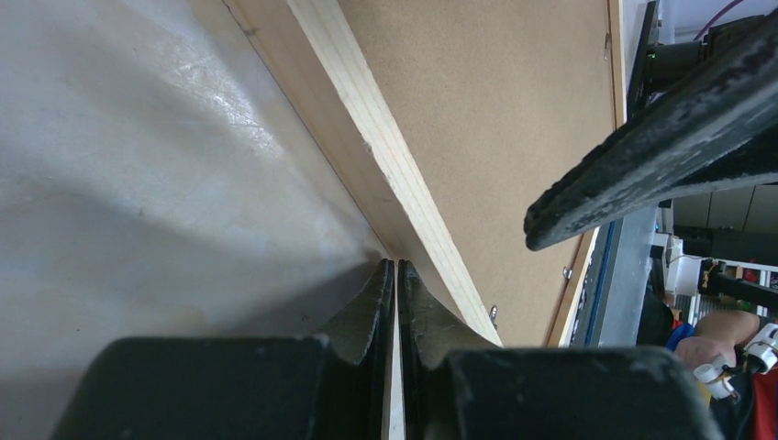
The approach depth from the fingertips to the wood rail at pixel (368, 128) is about 0.9cm.
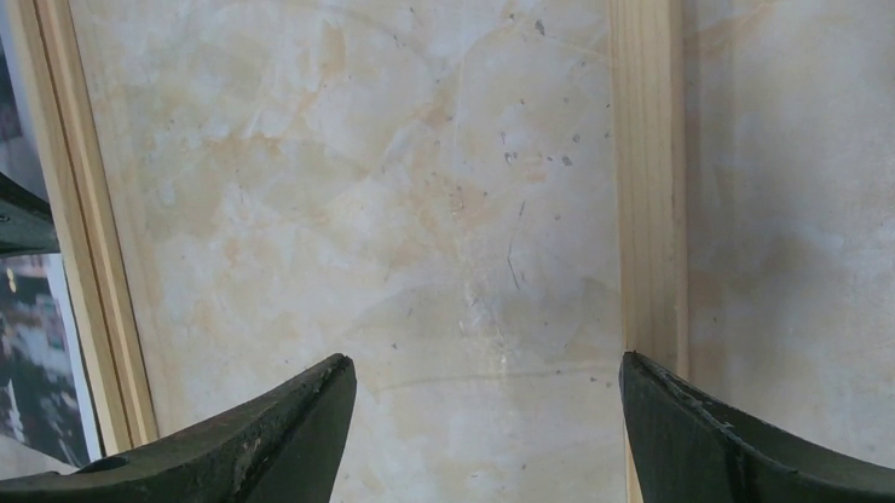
The approach depth from the fingertips to the pane at pixel (387, 179) is about 8.5cm.
